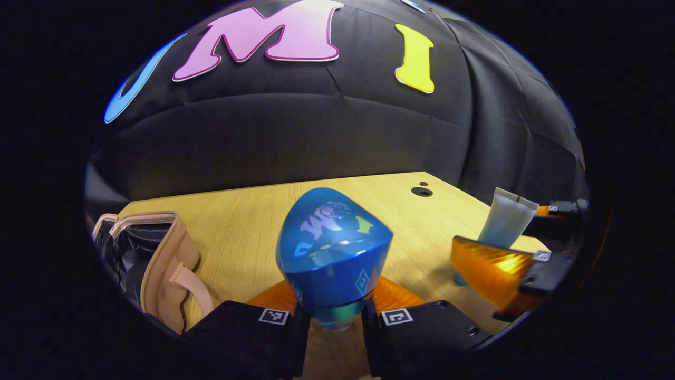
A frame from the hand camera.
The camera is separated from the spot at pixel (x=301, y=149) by 37 cm.
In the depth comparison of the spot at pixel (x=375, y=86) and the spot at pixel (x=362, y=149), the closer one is the spot at pixel (x=375, y=86).
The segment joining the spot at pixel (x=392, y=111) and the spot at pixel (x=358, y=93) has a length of 10 cm.
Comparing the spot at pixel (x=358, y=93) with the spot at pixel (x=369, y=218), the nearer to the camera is the spot at pixel (x=369, y=218).
